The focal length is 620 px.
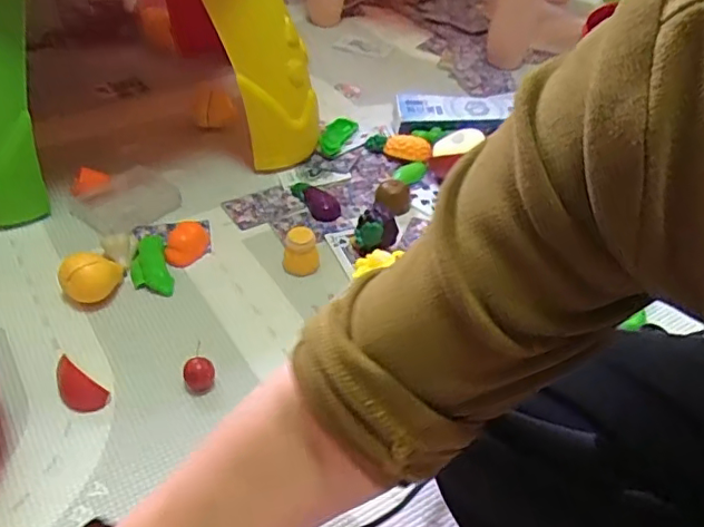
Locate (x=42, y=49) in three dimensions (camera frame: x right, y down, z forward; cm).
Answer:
(-49.3, -33.7, 100.3)

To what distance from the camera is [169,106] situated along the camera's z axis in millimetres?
899

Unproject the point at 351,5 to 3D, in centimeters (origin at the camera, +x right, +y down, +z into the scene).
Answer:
(-0.4, -48.4, 122.9)

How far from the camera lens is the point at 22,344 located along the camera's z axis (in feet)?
1.864

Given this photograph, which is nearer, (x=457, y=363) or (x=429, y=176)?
(x=457, y=363)

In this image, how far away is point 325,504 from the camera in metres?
0.299

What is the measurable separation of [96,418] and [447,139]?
0.509 meters

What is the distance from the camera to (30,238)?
0.679 metres

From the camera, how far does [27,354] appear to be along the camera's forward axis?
1.831 feet

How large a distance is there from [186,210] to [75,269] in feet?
0.542

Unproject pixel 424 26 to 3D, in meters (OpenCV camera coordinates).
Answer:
(0.126, -0.411, 1.142)

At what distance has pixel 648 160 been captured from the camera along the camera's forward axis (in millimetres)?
193

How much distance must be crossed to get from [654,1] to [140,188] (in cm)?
62.7

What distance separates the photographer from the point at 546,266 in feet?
0.749

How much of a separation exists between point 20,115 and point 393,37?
0.634 metres

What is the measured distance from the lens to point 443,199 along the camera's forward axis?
253 millimetres

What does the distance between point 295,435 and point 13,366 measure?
0.382 m

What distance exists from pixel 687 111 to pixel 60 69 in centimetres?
108.5

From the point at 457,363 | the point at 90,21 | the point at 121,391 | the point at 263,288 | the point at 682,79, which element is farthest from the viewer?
the point at 90,21

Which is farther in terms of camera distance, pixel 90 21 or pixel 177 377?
pixel 90 21

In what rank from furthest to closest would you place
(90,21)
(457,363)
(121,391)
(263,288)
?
(90,21)
(263,288)
(121,391)
(457,363)

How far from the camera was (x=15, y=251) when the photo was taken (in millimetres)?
661

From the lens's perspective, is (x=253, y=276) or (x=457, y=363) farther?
(x=253, y=276)
